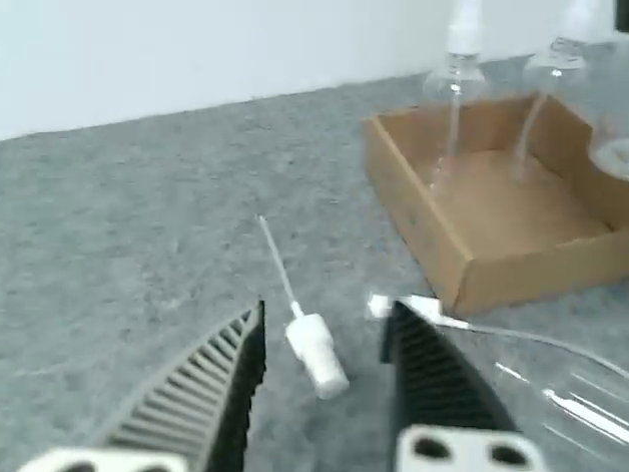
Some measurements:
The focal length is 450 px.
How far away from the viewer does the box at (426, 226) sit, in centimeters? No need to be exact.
26 cm
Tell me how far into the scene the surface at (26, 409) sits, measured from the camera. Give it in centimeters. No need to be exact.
22 cm
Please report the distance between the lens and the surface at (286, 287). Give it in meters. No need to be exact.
0.26 m
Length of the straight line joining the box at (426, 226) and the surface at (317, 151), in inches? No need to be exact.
5 in
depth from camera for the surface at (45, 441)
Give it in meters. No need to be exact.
0.21 m
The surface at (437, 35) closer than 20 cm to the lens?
No
